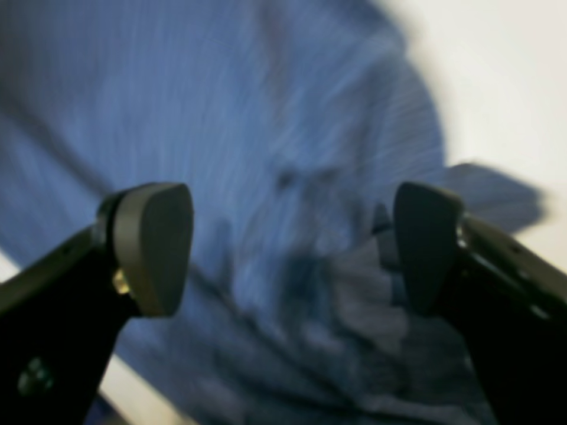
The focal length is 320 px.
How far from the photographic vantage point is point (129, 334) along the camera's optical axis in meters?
0.227

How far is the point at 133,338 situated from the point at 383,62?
23.9 centimetres

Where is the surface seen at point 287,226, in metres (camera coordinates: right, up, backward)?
(0.003, -0.008, -0.198)

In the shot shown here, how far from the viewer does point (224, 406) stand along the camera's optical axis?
21.4 cm

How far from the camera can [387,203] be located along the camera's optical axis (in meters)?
0.188

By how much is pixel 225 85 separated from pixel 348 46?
3.15 inches

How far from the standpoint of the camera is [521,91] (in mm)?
169

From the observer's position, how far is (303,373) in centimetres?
19.7

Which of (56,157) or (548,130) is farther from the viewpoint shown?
(56,157)

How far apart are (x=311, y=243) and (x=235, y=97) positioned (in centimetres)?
10.4

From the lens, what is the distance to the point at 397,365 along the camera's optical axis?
184mm

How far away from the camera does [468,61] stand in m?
0.175

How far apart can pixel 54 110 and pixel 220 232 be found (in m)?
0.152

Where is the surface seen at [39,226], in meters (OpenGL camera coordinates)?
(-0.176, -0.010, -0.249)

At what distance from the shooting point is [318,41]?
0.638 ft

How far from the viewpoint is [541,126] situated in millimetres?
167

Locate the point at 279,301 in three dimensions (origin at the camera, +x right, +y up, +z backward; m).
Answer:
(-0.002, -0.054, -0.197)

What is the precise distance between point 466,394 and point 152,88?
0.888 ft

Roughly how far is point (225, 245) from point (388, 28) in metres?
0.164
